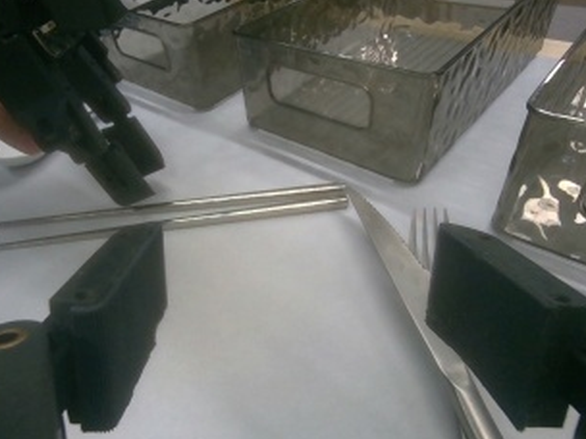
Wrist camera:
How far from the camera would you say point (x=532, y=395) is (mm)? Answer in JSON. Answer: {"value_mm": 75}
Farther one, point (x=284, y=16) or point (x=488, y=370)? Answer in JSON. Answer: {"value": "point (x=284, y=16)"}
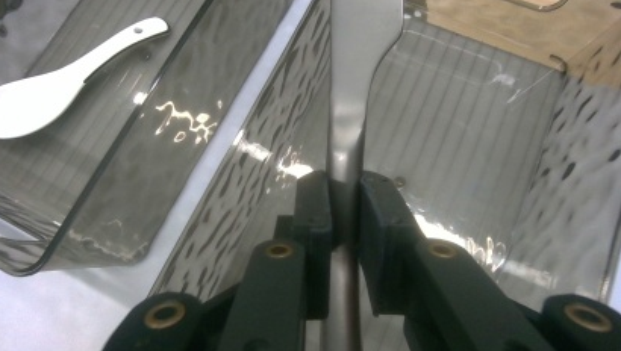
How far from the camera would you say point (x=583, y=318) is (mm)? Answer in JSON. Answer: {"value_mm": 51}
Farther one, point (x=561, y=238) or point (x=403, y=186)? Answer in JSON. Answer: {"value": "point (x=403, y=186)"}
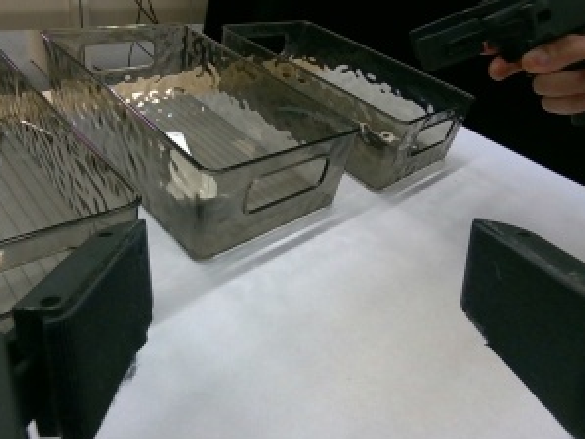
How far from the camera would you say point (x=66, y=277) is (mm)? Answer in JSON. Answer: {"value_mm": 69}
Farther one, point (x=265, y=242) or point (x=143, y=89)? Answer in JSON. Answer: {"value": "point (x=143, y=89)"}
